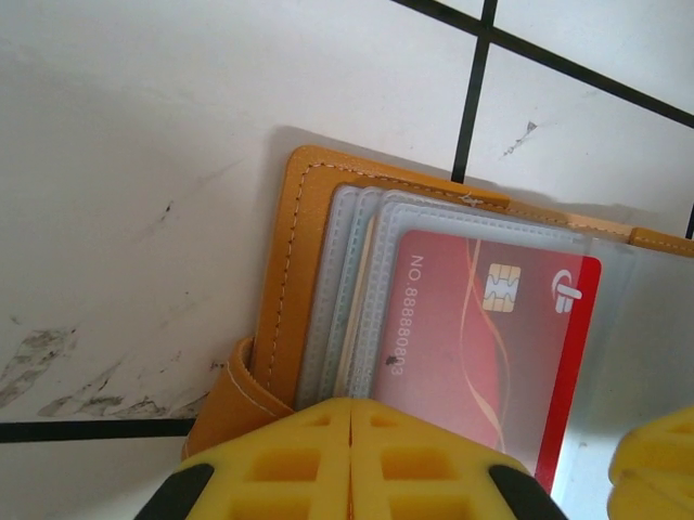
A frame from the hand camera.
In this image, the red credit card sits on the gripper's right.
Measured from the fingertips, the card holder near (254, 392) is 2.4 centimeters away.
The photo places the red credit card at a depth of 9.9 centimeters.
